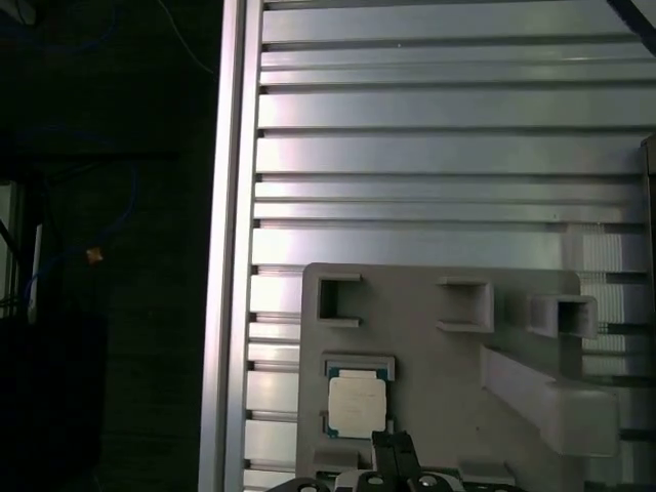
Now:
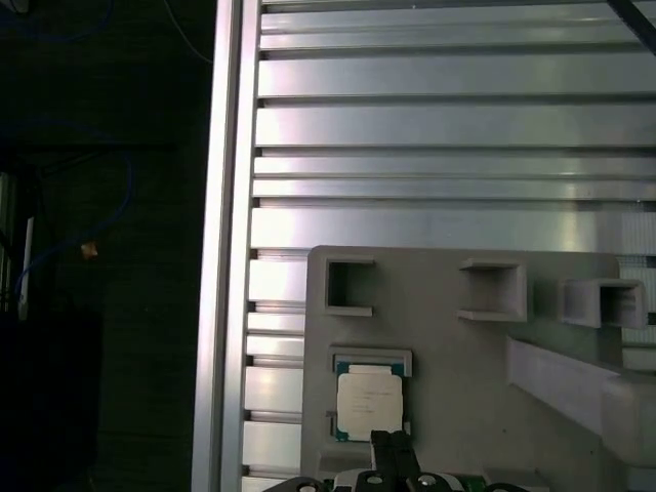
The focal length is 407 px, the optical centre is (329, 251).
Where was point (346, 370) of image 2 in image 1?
[337, 374]
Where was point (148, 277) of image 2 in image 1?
[152, 281]
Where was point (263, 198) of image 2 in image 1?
[264, 219]
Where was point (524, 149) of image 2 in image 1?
[497, 176]
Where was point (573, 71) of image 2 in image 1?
[541, 106]
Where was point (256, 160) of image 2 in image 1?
[257, 185]
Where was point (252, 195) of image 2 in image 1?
[253, 216]
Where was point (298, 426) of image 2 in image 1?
[294, 425]
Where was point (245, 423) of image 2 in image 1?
[247, 422]
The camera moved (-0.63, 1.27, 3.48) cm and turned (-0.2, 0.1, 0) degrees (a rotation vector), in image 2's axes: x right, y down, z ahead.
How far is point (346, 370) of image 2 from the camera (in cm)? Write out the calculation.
Same point in image 1: (337, 374)
Lens distortion: small
Without the rotation = (337, 374) rotated by (0.2, -0.1, 0) degrees = (336, 372)
Disparity in x = 336 - 346 = -10 px
Pixels from centre = 336 - 329 = 7 px
Depth = (focal length · move right - pixels from centre · move ahead) / disparity = (407 · (-0.63) - 7 · 3.48) / (-10) = (-256.41 - 24.36) / (-10) = -280.77 / (-10) = 28.1 cm
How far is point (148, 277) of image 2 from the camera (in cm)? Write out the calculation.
Same point in image 1: (152, 281)
Lens distortion: small
Without the rotation = (152, 281) rotated by (0.2, -0.1, 0) degrees = (151, 280)
Disparity in x = 151 - 148 = 3 px, too small to triangulate
Depth by eye ≈ 118.6 cm
